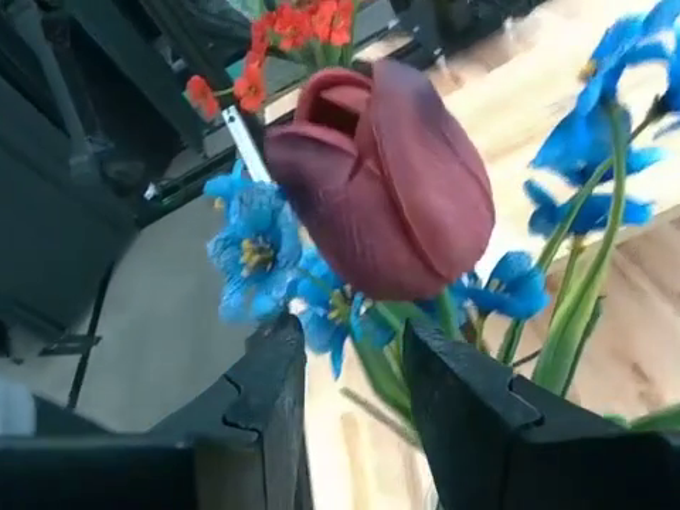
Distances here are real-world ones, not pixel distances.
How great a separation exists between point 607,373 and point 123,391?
72.51 inches

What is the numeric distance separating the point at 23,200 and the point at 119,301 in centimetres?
63.0

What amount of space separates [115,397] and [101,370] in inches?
8.68

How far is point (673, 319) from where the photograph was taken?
1.144 ft

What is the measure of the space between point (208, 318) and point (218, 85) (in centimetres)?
131.2

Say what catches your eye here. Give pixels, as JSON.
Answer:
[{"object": "dark-red tulip", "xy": [387, 184]}]

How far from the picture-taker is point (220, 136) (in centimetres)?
288.3

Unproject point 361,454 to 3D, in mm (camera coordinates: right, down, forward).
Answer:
(18, 167, 386)

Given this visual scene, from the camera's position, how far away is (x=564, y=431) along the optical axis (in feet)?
0.191

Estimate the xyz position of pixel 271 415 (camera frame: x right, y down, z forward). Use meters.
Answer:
(-0.010, 0.022, 0.063)

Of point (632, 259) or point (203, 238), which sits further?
point (203, 238)

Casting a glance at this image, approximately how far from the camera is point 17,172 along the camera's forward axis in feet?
6.553

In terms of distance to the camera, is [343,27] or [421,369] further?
[343,27]

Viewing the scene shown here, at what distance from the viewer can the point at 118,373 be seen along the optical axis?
1.865 metres

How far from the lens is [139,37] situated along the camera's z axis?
269.5 cm

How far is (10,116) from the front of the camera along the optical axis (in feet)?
6.588

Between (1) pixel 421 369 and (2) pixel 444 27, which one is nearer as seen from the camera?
(1) pixel 421 369

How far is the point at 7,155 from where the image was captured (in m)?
1.960
